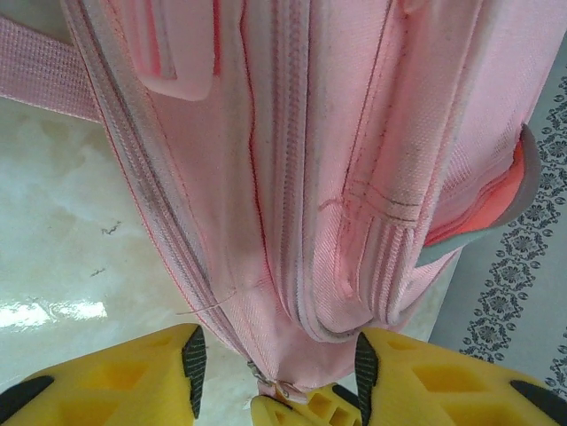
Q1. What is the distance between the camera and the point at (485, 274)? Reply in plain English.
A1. The estimated depth of the point at (485, 274) from the camera is 0.661 m.

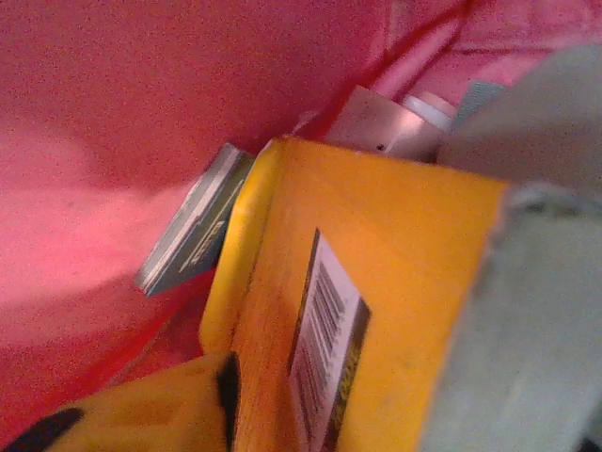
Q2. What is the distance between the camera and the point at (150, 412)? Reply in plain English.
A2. The estimated depth of the point at (150, 412) from the camera is 0.072 m.

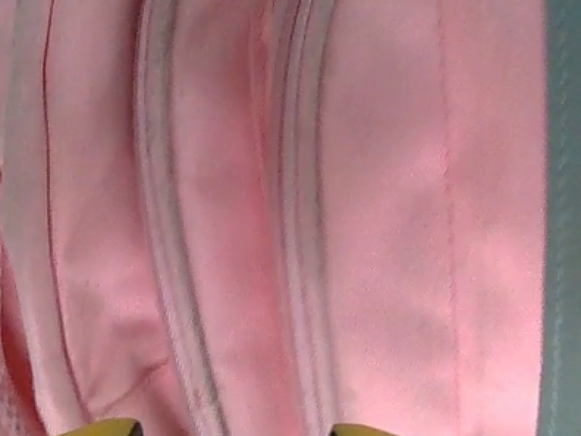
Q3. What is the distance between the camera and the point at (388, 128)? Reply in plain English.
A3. The estimated depth of the point at (388, 128) from the camera is 0.143 m.

